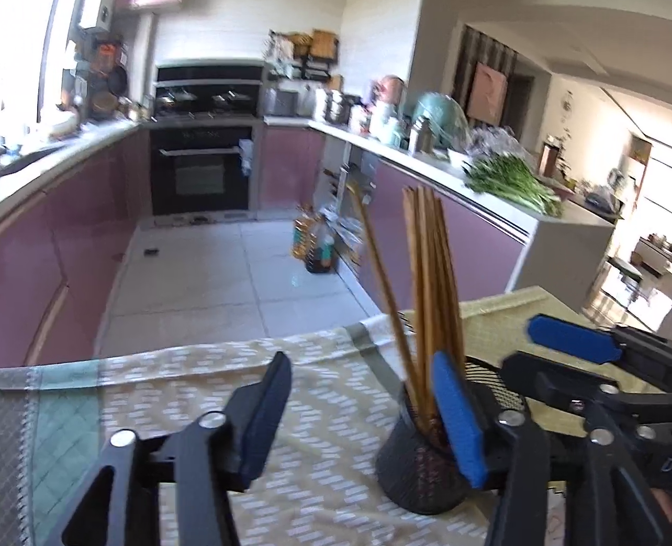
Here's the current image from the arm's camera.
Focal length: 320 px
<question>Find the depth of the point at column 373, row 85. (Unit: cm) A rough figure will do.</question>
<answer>Its depth is about 165 centimeters.</answer>
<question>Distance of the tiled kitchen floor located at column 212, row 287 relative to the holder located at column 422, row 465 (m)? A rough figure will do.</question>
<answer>approx 1.60 meters</answer>
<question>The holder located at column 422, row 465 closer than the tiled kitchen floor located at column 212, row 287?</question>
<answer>yes</answer>
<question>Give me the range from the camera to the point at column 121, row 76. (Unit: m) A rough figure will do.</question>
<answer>1.73 meters or so.</answer>
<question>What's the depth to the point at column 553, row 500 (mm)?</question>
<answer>The camera is 172 millimeters from the point at column 553, row 500.</answer>
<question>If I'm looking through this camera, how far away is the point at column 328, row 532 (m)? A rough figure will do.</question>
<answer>I'd estimate 0.16 meters.</answer>
